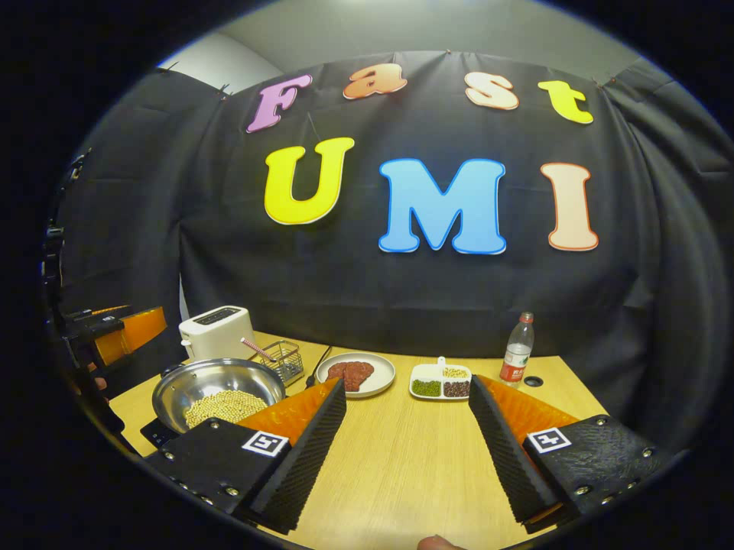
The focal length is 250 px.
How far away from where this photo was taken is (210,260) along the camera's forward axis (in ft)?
2.990

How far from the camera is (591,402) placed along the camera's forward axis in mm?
315

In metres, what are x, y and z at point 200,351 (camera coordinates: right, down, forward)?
(-0.429, 0.207, 0.490)

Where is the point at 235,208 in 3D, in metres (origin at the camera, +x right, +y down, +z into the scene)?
(-0.523, -0.290, 0.840)

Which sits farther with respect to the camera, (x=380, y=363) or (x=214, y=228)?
(x=214, y=228)

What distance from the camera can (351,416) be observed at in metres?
0.442

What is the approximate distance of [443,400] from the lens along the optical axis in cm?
47.6

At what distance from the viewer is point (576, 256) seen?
0.504 m

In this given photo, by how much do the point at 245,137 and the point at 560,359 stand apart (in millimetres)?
1511

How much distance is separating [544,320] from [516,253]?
24.3 cm

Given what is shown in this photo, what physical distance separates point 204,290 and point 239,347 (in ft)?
1.525

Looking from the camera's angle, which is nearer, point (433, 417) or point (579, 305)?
point (433, 417)

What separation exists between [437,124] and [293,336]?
0.917 metres

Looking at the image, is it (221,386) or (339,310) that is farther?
(339,310)

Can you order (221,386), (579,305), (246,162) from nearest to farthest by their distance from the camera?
(221,386) → (579,305) → (246,162)

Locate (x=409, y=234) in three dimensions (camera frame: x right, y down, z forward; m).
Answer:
(0.113, -0.124, 0.652)

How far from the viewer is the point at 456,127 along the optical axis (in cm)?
56.4

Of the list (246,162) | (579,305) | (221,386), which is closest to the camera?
(221,386)

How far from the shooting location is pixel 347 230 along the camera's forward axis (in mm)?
709

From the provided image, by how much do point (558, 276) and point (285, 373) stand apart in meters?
0.796

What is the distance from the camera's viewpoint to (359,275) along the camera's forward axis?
717 mm

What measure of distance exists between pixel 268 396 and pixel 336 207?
58.8 centimetres

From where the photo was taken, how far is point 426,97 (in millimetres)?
574
